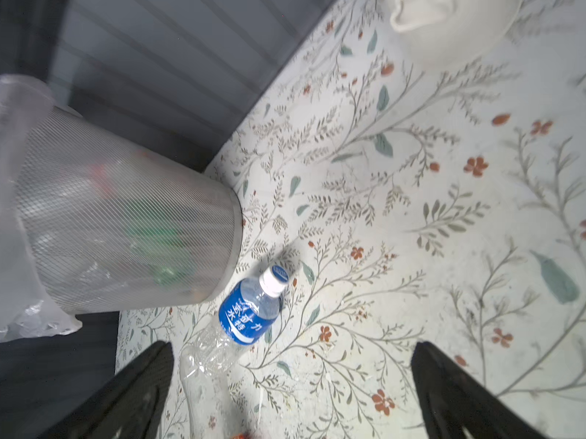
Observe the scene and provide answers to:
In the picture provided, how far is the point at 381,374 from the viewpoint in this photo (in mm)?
226

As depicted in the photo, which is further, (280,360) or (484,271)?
(280,360)

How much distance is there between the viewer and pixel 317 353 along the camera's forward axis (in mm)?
274

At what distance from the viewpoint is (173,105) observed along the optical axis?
455mm

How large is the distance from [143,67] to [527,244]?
0.525 m

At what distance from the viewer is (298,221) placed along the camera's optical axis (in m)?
0.331

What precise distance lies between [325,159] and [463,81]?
0.158 m

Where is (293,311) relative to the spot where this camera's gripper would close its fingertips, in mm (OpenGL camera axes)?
(2, -58, -213)

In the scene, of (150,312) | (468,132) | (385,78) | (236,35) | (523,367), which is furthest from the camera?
(150,312)

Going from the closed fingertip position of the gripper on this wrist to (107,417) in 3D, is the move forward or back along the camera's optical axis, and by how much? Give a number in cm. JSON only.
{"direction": "back", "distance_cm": 3.2}

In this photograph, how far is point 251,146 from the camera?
444 mm

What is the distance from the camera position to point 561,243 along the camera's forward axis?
166mm

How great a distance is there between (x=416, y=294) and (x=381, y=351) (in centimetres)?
6.0

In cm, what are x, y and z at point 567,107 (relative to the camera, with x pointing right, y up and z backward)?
(19.8, 7.6, -17.6)

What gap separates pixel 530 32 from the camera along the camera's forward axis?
0.651ft

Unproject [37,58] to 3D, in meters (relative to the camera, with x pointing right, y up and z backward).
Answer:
(-0.364, 0.216, -0.345)

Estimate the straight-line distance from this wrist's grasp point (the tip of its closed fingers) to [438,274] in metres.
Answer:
0.170

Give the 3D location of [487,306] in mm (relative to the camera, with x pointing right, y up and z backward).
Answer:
(146, -61, -185)

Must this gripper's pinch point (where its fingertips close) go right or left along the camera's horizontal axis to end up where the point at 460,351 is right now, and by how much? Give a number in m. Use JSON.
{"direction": "right", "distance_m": 0.130}

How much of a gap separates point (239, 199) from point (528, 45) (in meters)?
0.389

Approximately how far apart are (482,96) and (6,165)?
410 millimetres

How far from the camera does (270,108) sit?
1.411ft

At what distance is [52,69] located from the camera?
36.0cm

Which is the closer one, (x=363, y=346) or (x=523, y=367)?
(x=523, y=367)

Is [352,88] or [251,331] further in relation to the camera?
[352,88]

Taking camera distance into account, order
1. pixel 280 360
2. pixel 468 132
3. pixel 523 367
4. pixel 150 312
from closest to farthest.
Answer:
1. pixel 523 367
2. pixel 468 132
3. pixel 280 360
4. pixel 150 312

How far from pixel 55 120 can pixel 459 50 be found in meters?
0.400
